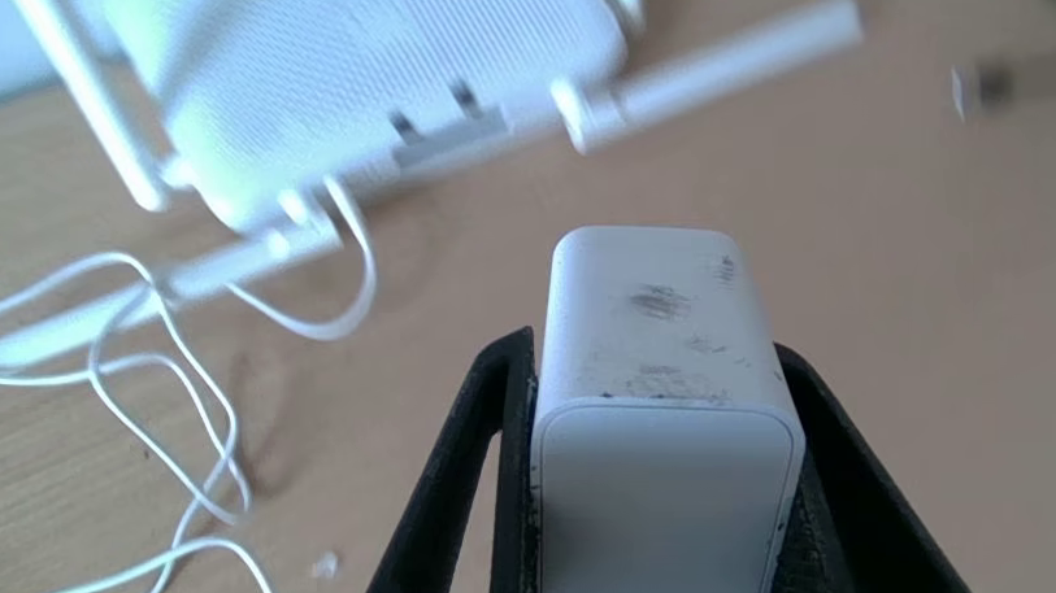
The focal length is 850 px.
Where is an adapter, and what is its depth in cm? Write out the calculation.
Pixel: (661, 489)
Edge pixels: (534, 480), (798, 480)
Span in pixels = 798 − 534 = 264 px
True span ≈ 3.0 cm
Distance = focal length × true span ÷ span in pixels = 850 × 3.0 ÷ 264 = 9.7 cm
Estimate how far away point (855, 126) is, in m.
0.450
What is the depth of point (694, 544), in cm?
10.1
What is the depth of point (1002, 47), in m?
0.476
